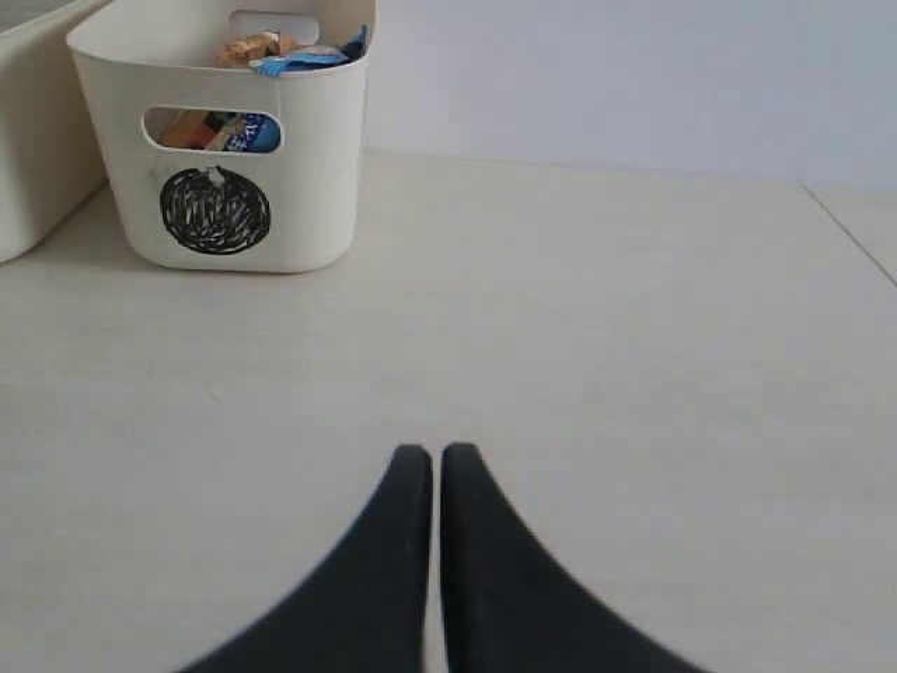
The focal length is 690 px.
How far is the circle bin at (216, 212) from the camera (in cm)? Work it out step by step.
True size ≈ 15.5 cm
Edge pixels: (98, 136), (360, 136)
Size in the image = 360 − 98 = 262 px
Depth = focal length × true size / size in the image = 690 × 15.5 / 262 = 40.8 cm
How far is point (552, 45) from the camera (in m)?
0.598
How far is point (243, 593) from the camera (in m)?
0.288
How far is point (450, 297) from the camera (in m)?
0.470
